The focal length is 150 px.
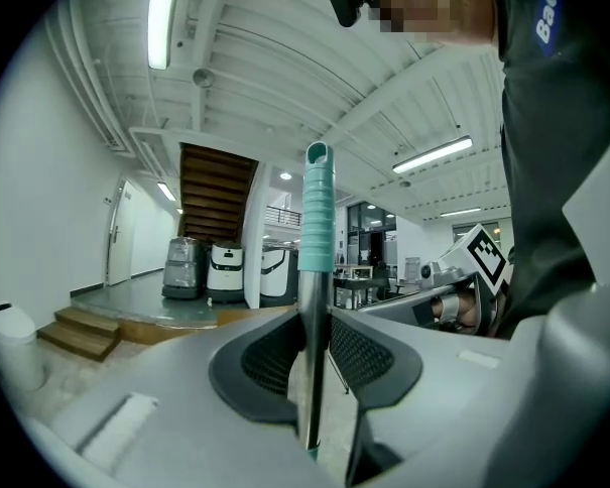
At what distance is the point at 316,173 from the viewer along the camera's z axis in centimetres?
10.2

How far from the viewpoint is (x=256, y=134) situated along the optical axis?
182.0cm

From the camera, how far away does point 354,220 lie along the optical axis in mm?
6346

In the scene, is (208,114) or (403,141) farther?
(403,141)

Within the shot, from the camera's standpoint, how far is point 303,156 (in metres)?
2.30

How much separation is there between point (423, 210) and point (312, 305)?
5068 mm

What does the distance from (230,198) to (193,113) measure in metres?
1.66

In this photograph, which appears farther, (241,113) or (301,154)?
(301,154)

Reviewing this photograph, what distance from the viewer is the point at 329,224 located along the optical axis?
9.9 centimetres

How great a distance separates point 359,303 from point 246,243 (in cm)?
232.2

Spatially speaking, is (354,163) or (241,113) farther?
(354,163)

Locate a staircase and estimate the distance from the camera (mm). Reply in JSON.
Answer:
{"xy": [218, 192], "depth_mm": 2550}

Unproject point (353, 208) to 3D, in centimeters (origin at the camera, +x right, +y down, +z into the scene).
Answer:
(213.8, -158.0, 637.8)

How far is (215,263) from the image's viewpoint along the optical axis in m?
2.35

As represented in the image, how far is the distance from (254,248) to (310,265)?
7.152ft

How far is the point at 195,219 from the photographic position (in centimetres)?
285.1

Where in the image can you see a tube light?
[160,23]

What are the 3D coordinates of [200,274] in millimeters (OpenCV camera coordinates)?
(-1847, 559, 2379)

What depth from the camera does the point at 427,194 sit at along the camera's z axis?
9.582 feet
